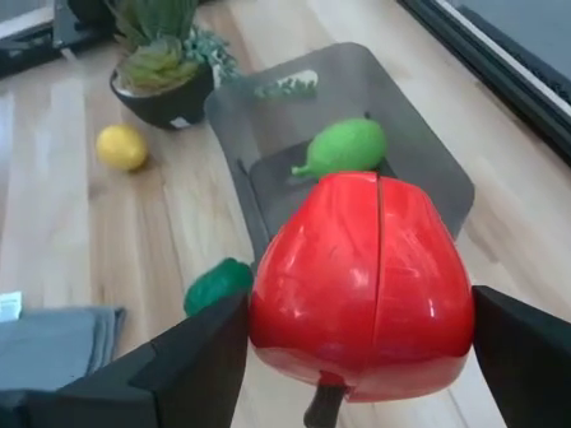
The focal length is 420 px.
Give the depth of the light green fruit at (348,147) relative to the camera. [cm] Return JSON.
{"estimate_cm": 32.0}
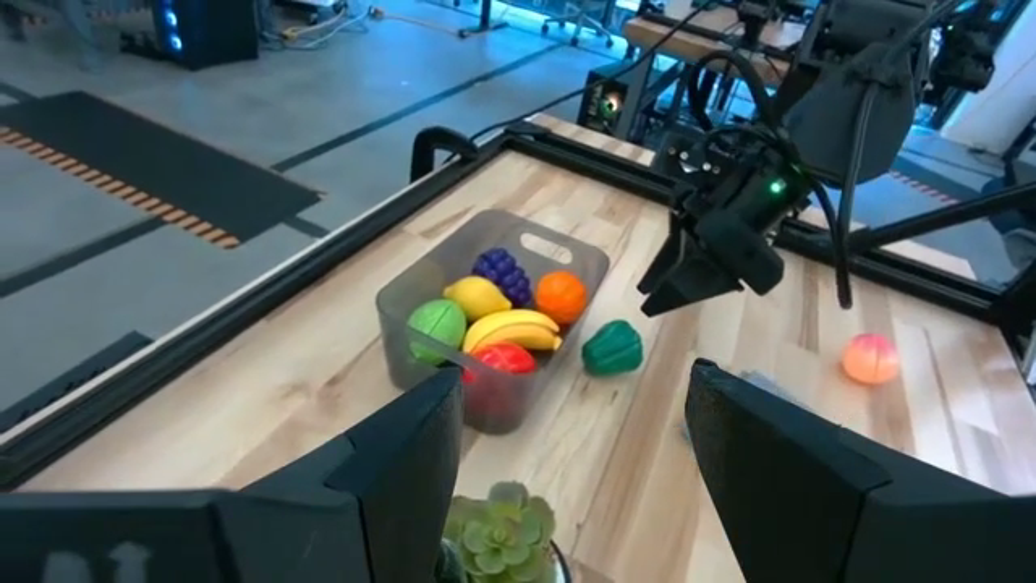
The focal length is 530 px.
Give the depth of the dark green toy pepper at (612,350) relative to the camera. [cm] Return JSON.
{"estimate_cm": 46.7}
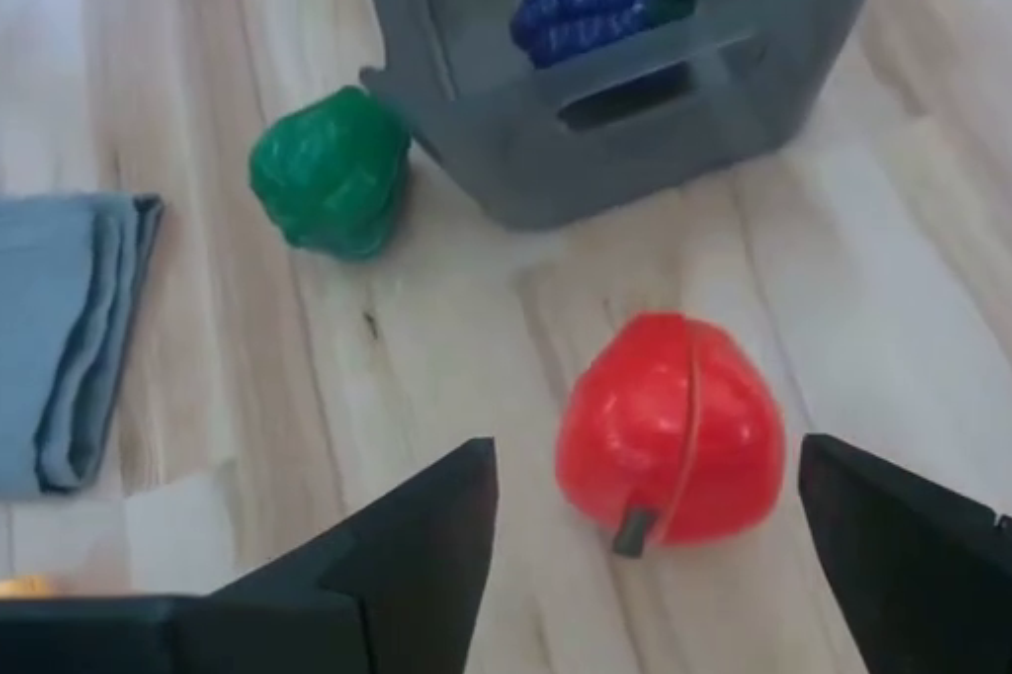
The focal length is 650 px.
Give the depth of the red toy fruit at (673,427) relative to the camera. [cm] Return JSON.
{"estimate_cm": 14.9}
